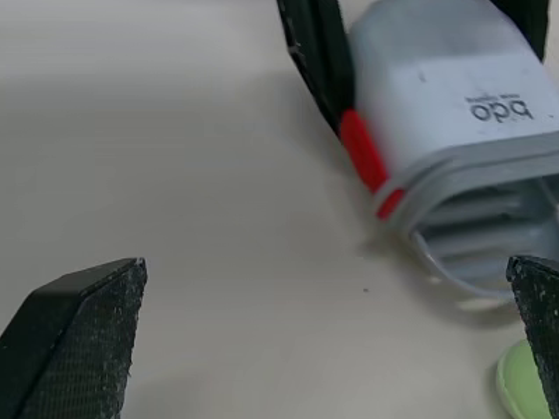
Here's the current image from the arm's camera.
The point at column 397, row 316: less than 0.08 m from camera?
No
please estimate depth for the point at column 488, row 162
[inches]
6.3 in.
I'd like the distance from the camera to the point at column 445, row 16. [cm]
I'd say 19.2 cm.
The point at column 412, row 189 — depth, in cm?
Its depth is about 16.3 cm.
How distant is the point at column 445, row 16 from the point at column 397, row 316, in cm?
About 10.5 cm apart.
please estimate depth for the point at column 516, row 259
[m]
The depth is 0.103 m.
